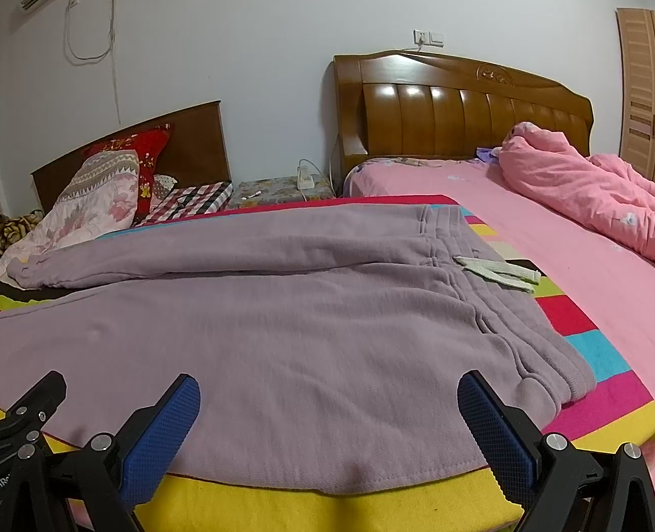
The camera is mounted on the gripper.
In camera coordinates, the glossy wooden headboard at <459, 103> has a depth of 58 inches.
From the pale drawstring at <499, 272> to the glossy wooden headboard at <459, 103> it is 62 inches.
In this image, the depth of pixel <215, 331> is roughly 11 inches.
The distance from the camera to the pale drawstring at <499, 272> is 13 inches.
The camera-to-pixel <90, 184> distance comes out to 47 inches.
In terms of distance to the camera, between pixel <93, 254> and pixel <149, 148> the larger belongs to pixel <149, 148>.
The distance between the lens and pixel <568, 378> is 7 inches.
